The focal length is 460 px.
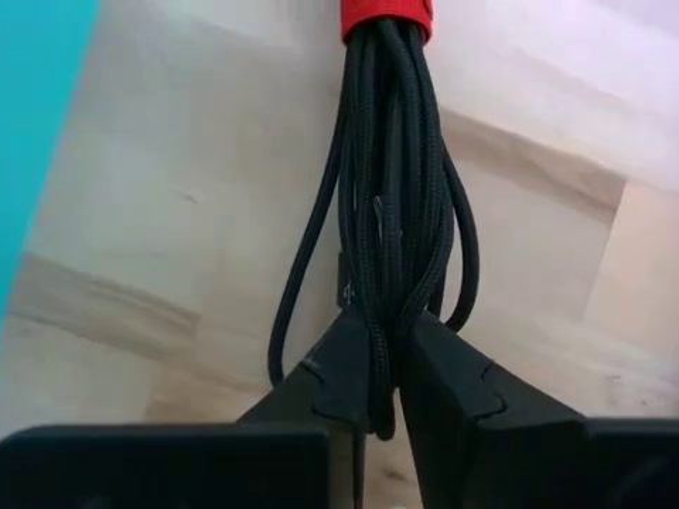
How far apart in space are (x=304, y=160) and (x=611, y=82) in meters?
0.09

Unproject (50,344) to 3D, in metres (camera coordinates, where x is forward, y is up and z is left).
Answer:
(0.121, -0.024, 0.076)

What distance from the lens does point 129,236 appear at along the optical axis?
0.12 meters

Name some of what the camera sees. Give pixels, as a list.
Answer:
- red band [385,17]

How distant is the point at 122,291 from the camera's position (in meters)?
0.12

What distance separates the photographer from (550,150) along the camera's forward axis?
12.5 cm

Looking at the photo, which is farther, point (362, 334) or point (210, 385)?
point (210, 385)

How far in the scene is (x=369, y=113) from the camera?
0.11m

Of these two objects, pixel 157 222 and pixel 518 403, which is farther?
pixel 157 222

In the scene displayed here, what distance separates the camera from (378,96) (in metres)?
0.11

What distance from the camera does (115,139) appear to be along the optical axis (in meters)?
0.12

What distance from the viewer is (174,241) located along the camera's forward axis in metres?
0.12

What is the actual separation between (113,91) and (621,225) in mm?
143

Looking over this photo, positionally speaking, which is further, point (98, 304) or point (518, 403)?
point (98, 304)

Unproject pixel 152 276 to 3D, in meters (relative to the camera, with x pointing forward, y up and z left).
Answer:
(0.122, -0.006, 0.049)

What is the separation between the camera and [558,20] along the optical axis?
0.415 ft

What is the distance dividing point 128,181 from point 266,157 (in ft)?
0.12

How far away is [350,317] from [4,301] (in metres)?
0.09
